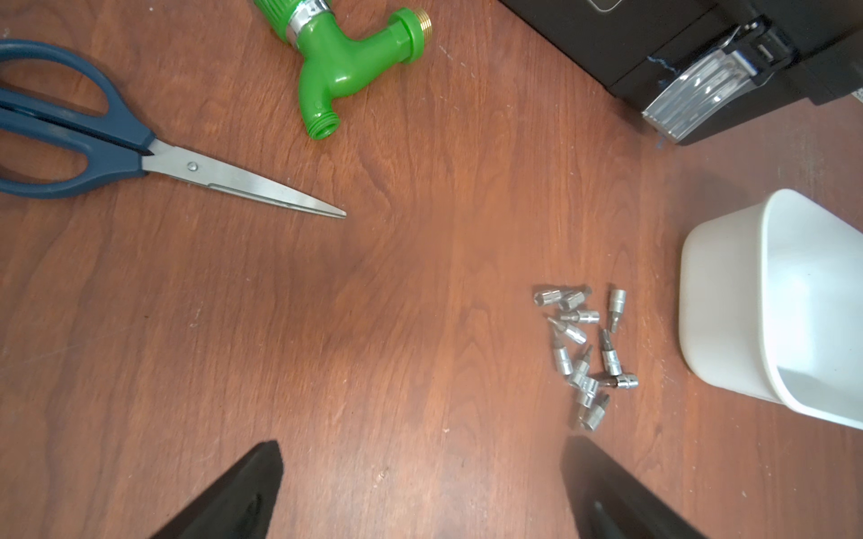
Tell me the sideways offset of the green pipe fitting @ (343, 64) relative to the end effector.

0.047 m to the left

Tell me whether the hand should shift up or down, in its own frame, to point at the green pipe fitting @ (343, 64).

up

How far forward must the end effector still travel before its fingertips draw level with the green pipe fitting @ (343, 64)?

0.144 m

